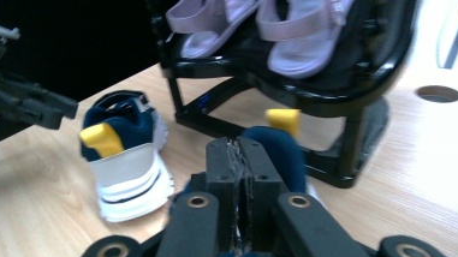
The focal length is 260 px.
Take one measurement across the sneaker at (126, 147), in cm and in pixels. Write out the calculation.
Actual span ≈ 14.5 cm
Endpoints: (109, 93), (147, 213)
Span in the image = √((147 - 109)² + (213 - 93)²) = 126 px
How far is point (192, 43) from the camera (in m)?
0.320
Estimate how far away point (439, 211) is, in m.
0.223
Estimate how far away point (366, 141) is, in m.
0.291
